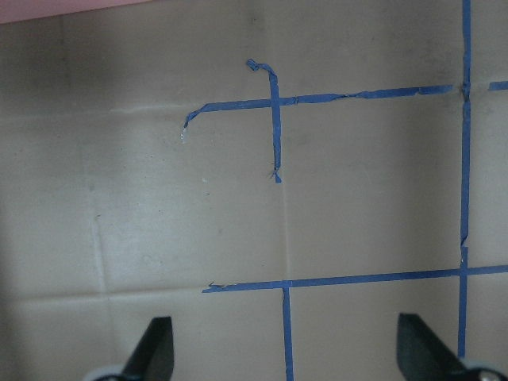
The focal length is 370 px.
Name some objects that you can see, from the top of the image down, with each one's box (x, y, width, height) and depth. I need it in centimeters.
blue tape strip: [246, 59, 36, 124]; 46.0 cm
blue tape strip: [184, 85, 269, 43]; 46.0 cm
blue tape strip: [468, 265, 40, 10]; 49.6 cm
blue tape strip: [283, 287, 11, 94]; 50.8 cm

